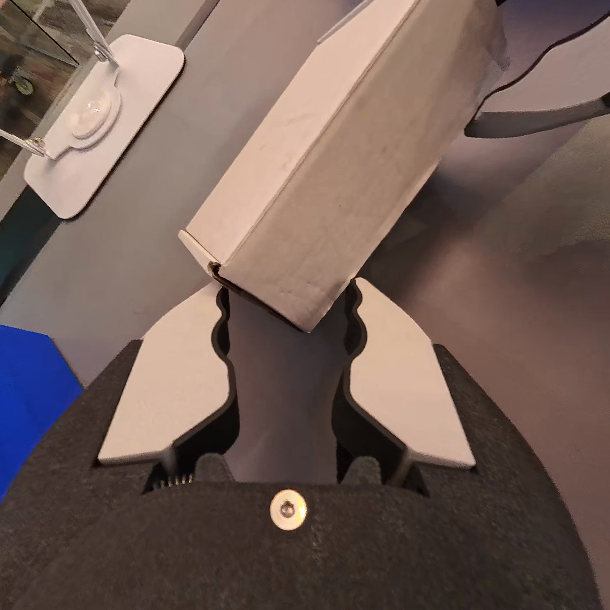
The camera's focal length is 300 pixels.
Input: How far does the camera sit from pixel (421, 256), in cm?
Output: Around 18.1 cm.
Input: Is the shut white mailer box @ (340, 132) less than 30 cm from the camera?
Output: Yes
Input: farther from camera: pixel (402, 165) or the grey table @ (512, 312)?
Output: Probably the grey table @ (512, 312).
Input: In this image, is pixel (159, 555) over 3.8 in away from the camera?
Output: No
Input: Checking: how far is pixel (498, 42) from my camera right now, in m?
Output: Its depth is about 0.124 m.
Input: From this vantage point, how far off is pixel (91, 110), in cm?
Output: I'd estimate 32.8 cm.
